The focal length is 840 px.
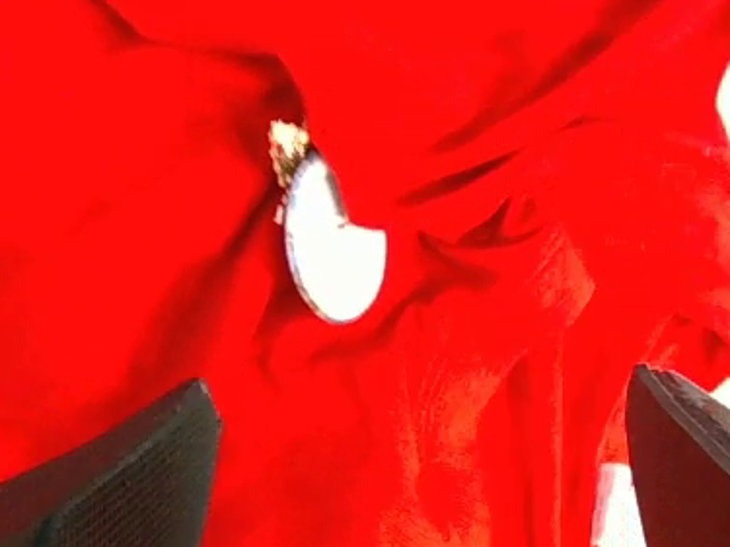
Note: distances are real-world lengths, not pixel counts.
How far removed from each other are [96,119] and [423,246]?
88mm

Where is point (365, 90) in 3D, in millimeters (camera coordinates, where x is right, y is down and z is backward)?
(0, -47, -217)

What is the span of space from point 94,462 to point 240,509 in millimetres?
101

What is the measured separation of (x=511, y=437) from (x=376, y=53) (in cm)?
11.2

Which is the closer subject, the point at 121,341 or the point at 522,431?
the point at 121,341

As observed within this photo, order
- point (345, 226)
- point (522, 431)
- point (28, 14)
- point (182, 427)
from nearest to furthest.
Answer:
1. point (182, 427)
2. point (28, 14)
3. point (345, 226)
4. point (522, 431)

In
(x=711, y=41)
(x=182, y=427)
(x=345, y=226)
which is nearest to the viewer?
(x=182, y=427)

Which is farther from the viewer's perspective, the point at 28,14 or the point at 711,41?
the point at 711,41

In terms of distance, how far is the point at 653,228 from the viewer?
0.269 meters

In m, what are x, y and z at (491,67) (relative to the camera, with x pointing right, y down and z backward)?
(0.037, -0.060, -0.243)

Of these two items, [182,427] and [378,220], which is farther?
[378,220]

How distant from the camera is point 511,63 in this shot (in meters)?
0.246

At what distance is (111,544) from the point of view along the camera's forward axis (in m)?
0.100

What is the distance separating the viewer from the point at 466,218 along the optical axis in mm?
231

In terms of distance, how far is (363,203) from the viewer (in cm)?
21.8

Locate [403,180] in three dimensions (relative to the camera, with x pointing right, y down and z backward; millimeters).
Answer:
(11, -25, -223)

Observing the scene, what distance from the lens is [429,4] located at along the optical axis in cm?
23.4

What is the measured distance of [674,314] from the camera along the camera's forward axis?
0.896 feet

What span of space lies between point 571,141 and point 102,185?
0.136 m

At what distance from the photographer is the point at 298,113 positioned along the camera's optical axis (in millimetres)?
211

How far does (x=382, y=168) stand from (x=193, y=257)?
0.178 ft

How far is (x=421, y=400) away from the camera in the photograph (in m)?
0.222

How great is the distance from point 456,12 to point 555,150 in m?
0.049
